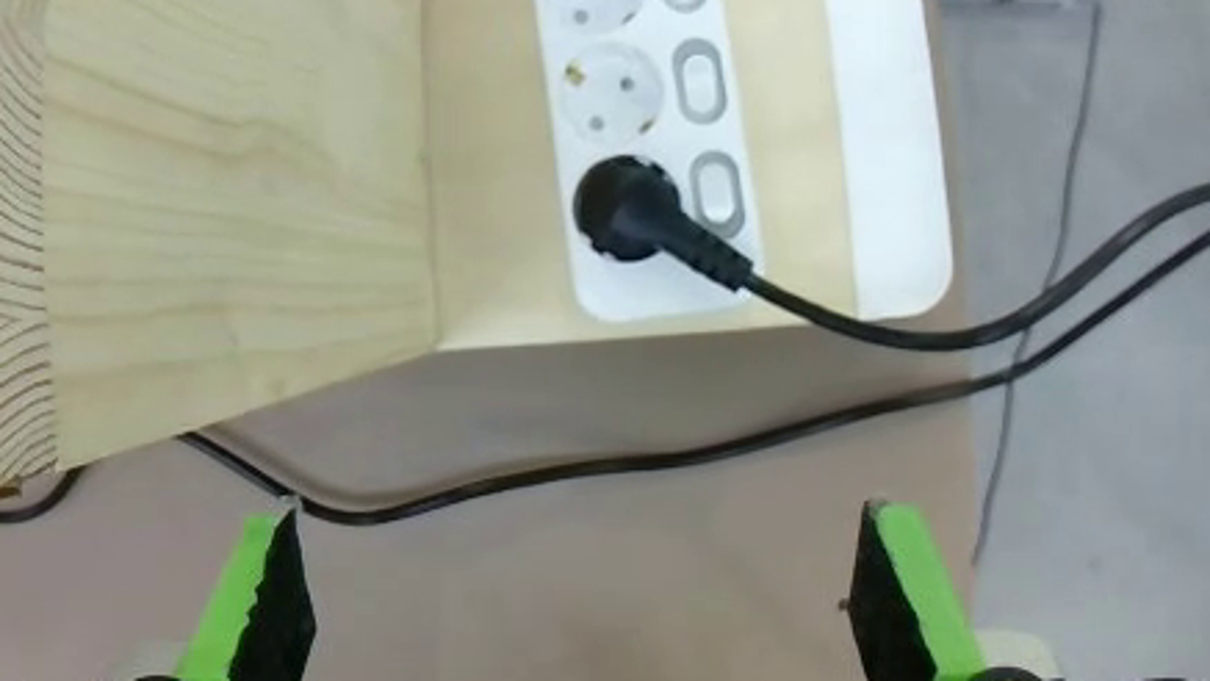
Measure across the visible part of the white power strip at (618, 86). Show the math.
Physical size ≈ 6.7 cm
Opposite edges: (547, 96), (731, 72)
Size in pixels = √((731 − 547)² + (96 − 72)²) = 186 px
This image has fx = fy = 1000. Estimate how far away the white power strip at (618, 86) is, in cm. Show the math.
Depth = focal length × physical size / size in pixels = 1000 × 6.7 / 186 = 36.0 cm
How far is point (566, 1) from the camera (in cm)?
36.3
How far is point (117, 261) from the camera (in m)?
0.15
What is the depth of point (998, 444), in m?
1.31
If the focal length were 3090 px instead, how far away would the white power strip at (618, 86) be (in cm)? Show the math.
Depth = focal length × physical size / size in pixels = 3090 × 6.7 / 186 = 111.3 cm
